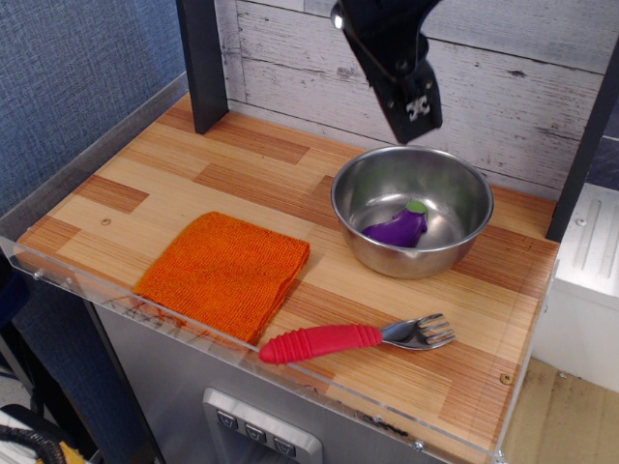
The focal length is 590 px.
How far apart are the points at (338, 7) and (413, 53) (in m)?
0.084
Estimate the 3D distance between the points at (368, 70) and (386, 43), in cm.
7.8
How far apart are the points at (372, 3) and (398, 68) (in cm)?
3.5
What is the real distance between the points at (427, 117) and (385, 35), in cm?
5.4
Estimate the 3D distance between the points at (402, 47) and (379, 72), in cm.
8.7
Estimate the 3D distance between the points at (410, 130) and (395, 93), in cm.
4.1
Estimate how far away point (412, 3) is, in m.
0.283
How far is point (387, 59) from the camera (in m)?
0.277
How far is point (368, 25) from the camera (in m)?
0.286
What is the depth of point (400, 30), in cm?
28.3
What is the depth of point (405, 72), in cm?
26.8
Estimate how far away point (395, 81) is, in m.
0.283
